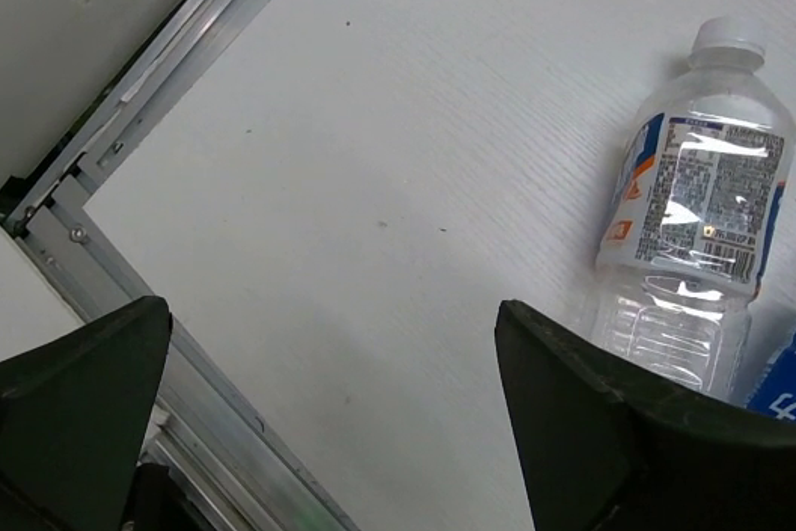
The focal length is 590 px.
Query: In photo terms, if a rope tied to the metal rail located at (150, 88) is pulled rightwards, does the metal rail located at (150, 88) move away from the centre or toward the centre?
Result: Toward the centre
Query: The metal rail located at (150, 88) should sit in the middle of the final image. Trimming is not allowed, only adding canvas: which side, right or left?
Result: Left
